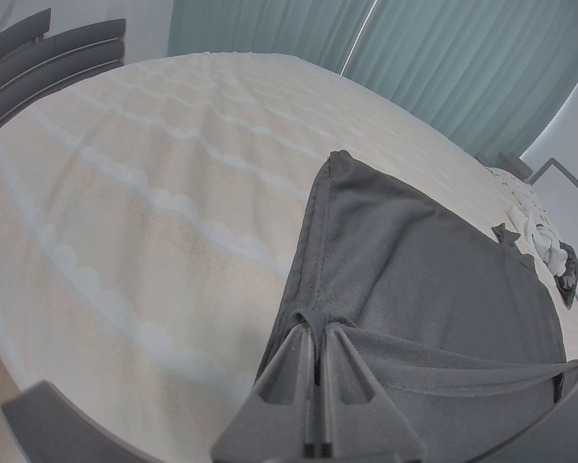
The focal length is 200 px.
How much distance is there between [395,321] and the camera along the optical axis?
0.390 ft

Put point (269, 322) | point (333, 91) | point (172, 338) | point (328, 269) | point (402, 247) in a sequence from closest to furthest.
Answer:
point (172, 338), point (269, 322), point (328, 269), point (402, 247), point (333, 91)

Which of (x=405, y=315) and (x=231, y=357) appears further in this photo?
(x=405, y=315)

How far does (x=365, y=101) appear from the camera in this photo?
1.974ft

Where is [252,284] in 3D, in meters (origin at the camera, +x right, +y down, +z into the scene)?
(-0.023, 0.032, 0.120)

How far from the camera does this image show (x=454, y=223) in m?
0.224

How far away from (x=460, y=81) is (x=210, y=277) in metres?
1.823

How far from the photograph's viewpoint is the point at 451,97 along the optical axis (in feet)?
3.161

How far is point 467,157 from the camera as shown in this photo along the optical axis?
0.792m

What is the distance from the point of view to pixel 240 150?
0.197m

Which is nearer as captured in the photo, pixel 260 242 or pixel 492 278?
pixel 260 242

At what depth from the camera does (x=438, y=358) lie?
0.339ft

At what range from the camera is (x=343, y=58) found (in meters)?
1.091

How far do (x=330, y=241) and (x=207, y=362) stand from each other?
4.44 inches

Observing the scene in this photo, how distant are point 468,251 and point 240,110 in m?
0.377

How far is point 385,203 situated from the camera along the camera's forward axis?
197mm

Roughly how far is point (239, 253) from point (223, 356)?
6.3 centimetres

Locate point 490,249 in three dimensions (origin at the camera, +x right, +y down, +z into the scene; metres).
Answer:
(0.317, 0.032, 0.215)

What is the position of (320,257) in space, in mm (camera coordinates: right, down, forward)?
(21, 18, 135)

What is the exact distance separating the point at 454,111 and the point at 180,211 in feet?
5.977

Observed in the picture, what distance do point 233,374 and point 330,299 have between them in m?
0.070

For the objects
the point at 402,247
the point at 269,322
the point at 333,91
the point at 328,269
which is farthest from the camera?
the point at 333,91

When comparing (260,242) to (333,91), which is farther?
(333,91)
